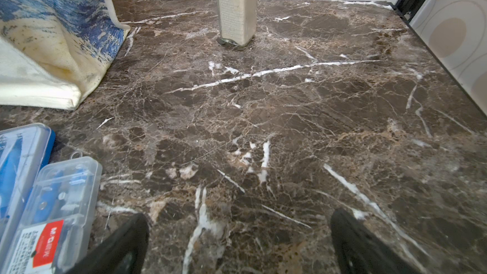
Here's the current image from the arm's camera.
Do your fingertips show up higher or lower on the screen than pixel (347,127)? lower
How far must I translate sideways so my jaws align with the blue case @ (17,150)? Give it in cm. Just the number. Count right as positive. -19.7
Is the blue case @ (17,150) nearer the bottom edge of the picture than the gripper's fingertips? no
